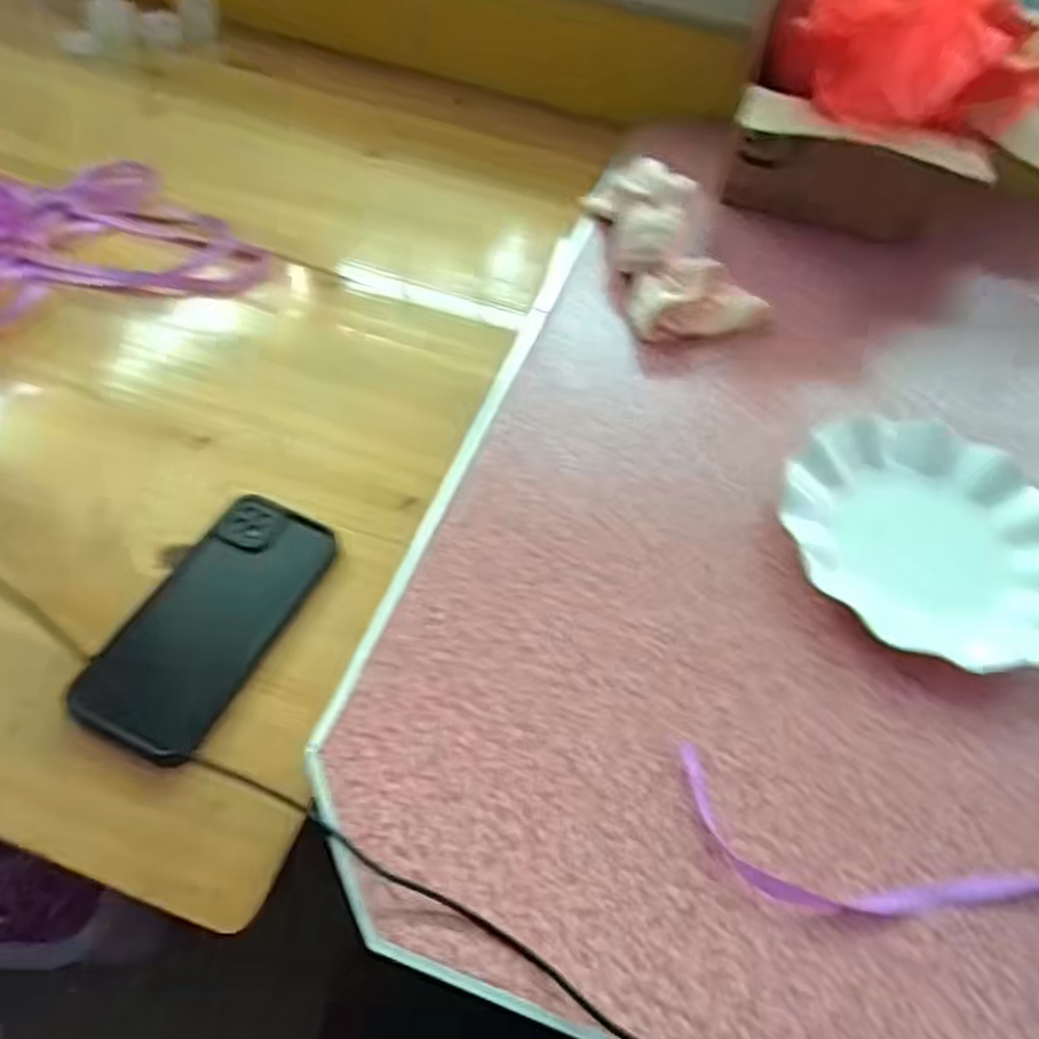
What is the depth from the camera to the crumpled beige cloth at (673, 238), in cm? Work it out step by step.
Opposite edges: (612, 168), (713, 338)
Actual span across the line of sight ≈ 16.5 cm
Span in pixels = √((713 - 612)² + (338 - 168)²) = 198 px
Focal length ≈ 750 px
Distance = focal length × actual span / span in pixels = 750 × 16.5 / 198 = 62.5 cm
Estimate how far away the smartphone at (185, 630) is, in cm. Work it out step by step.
Opposite edges: (285, 507), (114, 742)
Actual span across the line of sight ≈ 17.2 cm
Span in pixels = √((285 - 114)² + (742 - 507)²) = 291 px
Distance = focal length × actual span / span in pixels = 750 × 17.2 / 291 = 44.3 cm
